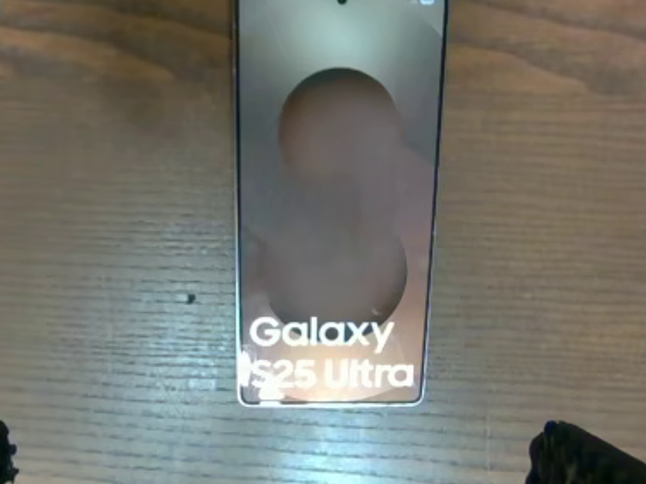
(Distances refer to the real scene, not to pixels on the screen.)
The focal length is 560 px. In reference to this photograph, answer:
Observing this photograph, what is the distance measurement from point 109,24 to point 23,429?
0.17 meters

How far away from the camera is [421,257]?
22.3 cm

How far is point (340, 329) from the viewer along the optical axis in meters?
0.23

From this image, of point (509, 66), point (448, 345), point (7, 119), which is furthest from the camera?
point (448, 345)

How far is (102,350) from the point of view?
0.22 meters

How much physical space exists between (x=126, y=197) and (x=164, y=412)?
93 millimetres

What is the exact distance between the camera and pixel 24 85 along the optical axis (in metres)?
0.20

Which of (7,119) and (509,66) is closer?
(7,119)

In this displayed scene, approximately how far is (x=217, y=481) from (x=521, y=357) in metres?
0.14

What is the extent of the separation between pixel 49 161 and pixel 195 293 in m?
0.08

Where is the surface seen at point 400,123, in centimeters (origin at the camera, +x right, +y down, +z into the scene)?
(2.8, -4.4, 21.3)

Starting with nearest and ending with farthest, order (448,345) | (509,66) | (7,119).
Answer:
(7,119) < (509,66) < (448,345)

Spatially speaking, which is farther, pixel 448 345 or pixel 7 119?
pixel 448 345

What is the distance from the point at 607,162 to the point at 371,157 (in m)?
0.10

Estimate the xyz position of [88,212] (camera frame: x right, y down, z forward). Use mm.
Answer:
(-92, -12, 212)

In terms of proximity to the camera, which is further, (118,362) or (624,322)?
(624,322)

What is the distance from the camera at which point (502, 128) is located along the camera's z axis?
227mm

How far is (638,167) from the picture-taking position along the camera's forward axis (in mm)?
237

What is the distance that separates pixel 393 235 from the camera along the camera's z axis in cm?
22.0

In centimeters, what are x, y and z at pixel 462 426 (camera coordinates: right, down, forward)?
(6.1, 8.1, 25.1)

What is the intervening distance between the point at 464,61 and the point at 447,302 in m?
0.10

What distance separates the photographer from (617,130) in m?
0.23

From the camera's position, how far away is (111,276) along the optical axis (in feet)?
0.72
